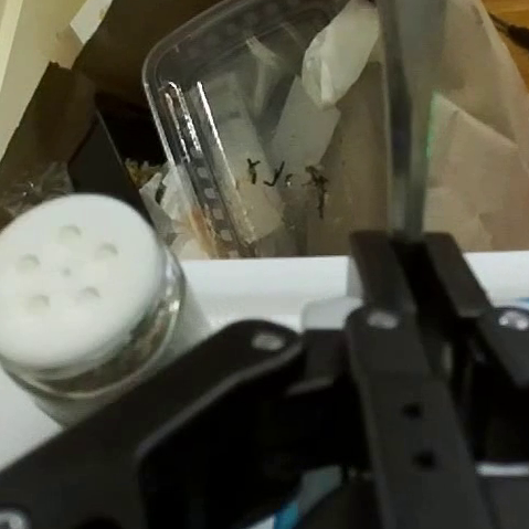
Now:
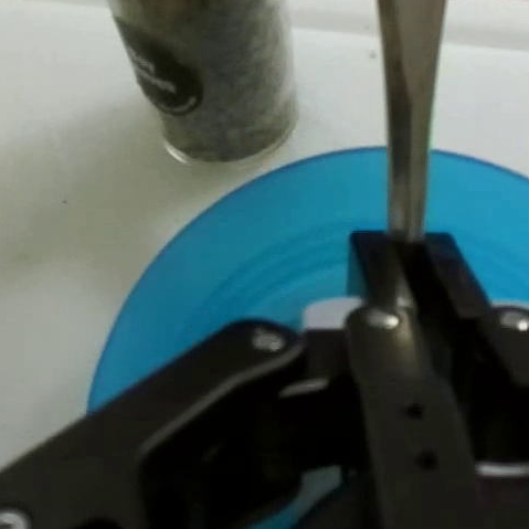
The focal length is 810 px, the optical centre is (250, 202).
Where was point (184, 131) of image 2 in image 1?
hidden
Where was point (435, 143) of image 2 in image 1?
hidden
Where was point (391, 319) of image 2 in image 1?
on the gripper
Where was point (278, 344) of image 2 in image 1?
on the gripper
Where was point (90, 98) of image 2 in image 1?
[33, 426]
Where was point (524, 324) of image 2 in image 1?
on the gripper
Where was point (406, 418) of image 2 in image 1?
on the gripper
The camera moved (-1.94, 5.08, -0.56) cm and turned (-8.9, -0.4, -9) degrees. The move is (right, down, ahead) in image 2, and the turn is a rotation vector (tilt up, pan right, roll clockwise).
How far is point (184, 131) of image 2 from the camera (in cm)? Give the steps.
In image 1: hidden, so can't triangulate
Depth ~ 22.1 cm
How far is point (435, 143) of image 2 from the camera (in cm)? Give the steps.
In image 1: hidden, so can't triangulate
Depth ~ 23.5 cm
